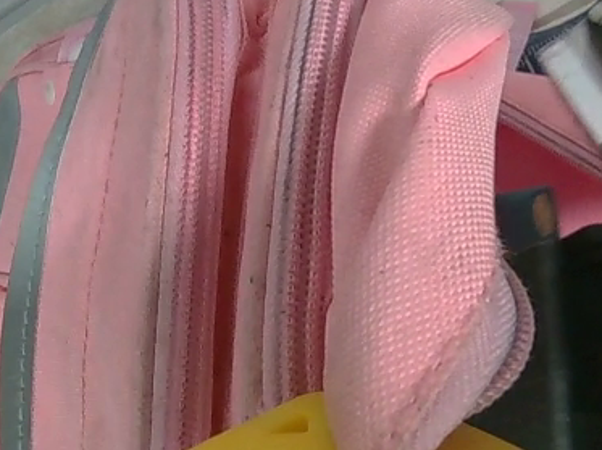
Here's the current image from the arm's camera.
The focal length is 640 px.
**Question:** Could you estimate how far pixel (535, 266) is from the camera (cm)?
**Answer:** Roughly 14.7 cm from the viewpoint.

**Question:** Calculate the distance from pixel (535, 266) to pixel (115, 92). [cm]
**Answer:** The distance is about 10.3 cm.

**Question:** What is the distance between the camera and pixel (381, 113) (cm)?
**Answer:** 9.4 cm or so.

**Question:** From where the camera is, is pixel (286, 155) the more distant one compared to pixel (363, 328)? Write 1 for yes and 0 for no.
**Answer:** 1

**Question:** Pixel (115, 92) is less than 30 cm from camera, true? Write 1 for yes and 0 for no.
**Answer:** 1

